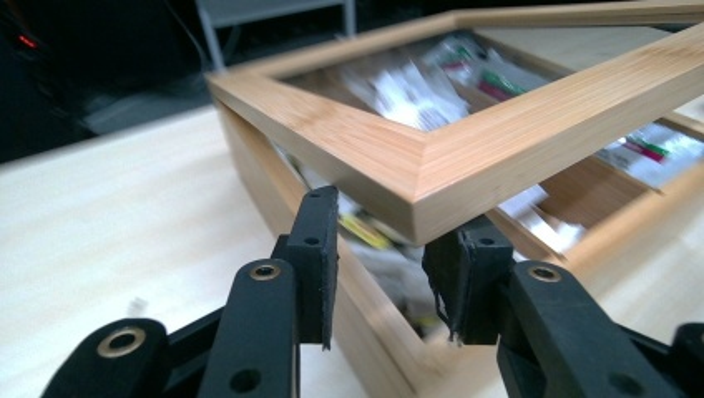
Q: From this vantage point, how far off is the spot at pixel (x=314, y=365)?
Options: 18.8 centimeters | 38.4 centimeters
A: 18.8 centimeters
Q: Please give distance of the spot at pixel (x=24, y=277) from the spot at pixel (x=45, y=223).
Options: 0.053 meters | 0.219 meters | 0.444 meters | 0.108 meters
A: 0.053 meters
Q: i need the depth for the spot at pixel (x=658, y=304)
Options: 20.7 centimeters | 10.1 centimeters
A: 20.7 centimeters
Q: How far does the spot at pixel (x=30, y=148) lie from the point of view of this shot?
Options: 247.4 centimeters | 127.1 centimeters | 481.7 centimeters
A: 127.1 centimeters
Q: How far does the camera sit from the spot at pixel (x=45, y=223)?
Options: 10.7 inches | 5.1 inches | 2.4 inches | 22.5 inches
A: 10.7 inches
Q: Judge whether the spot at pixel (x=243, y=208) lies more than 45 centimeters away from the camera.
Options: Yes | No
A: No
